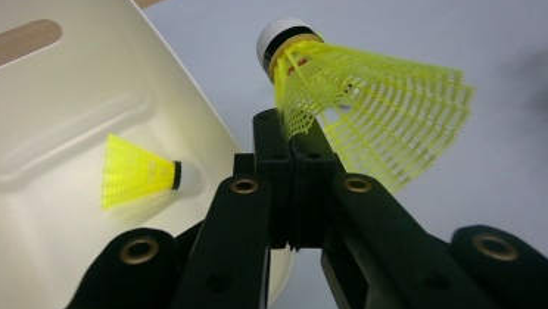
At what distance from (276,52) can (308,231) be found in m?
0.06

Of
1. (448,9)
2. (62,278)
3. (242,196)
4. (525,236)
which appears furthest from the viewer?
(448,9)

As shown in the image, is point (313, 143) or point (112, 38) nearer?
point (313, 143)

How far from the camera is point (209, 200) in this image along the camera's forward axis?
29.9 centimetres

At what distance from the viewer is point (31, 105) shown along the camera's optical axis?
0.904ft

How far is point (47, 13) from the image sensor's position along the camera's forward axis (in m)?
0.23

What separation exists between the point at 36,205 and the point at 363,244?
1.046ft

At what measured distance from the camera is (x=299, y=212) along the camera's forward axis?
88 millimetres

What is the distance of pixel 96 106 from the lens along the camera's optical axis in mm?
317

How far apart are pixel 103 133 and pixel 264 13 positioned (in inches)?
9.53

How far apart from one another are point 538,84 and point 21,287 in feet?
1.90

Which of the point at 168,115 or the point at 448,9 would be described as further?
the point at 448,9

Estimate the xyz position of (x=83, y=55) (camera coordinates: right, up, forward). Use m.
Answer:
(-0.168, 0.087, 0.271)

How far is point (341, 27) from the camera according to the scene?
0.41 metres

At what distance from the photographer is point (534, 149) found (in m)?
0.36

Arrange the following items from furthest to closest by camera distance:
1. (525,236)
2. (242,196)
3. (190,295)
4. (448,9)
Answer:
(448,9) > (525,236) > (242,196) > (190,295)

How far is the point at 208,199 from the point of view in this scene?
0.981 ft

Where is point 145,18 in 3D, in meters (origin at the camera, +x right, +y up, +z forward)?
(-0.079, 0.084, 0.191)

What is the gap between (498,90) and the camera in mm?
387

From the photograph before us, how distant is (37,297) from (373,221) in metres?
0.30

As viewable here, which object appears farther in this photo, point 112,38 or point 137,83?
point 137,83

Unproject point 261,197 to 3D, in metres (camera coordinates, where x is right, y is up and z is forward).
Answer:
(-0.003, -0.010, 0.074)

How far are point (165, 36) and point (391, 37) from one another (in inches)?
11.03
